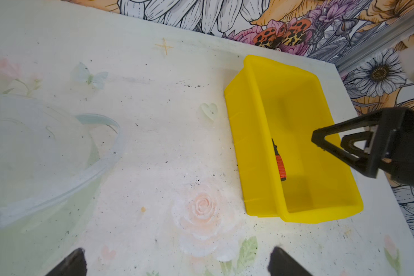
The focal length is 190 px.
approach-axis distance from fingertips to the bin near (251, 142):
19.8 centimeters
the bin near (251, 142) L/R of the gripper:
Right
